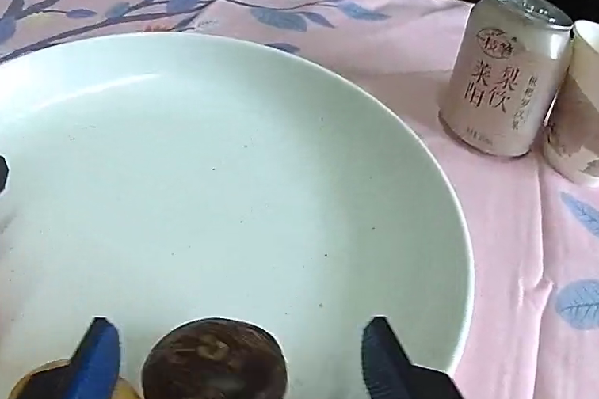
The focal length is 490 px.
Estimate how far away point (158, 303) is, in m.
0.179
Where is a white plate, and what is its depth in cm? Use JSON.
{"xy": [188, 176], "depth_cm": 22.8}
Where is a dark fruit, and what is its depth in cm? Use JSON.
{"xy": [215, 376], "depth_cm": 12.3}
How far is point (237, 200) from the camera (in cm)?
21.8
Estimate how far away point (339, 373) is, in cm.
15.6
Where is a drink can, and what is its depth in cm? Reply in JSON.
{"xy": [514, 51], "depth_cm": 21.9}
